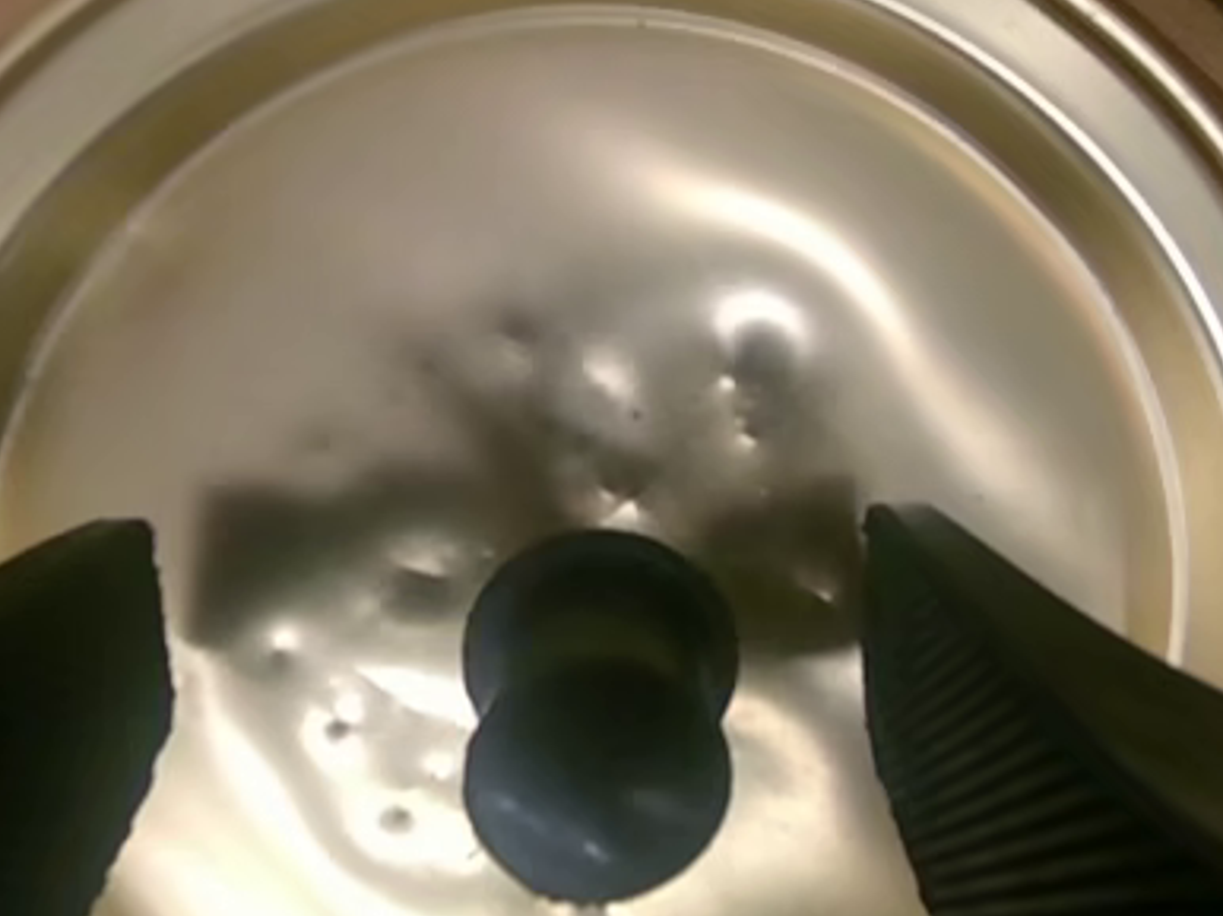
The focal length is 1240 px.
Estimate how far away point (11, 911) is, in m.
0.09
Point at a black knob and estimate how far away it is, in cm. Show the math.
Location: (597, 711)
Edge pixels: (480, 717), (723, 717)
Apparent span = 723 - 480 = 243 px
Actual span ≈ 2.0 cm
Depth = focal length × actual span / apparent span = 1240 × 2.0 / 243 = 10.2 cm
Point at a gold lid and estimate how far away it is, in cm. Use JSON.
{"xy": [575, 223], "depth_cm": 13.0}
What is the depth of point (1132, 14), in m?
0.18
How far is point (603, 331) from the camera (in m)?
0.13
